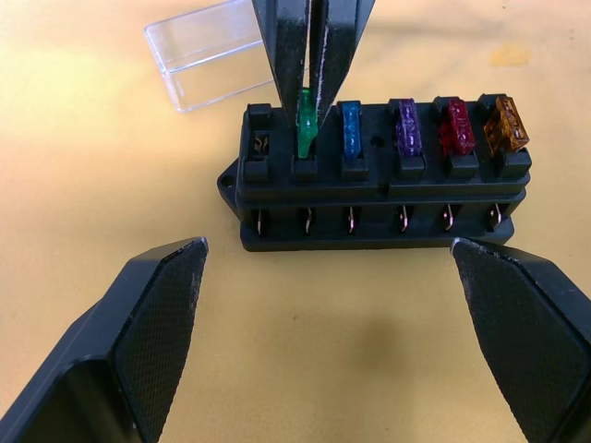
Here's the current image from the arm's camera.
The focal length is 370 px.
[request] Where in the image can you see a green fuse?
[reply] <307, 123>
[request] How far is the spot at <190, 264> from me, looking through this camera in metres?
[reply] about 0.087 m
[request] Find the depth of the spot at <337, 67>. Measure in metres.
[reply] about 0.092 m
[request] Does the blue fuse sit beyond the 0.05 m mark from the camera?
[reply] yes
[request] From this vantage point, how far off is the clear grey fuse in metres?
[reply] no clear grey fuse in this image
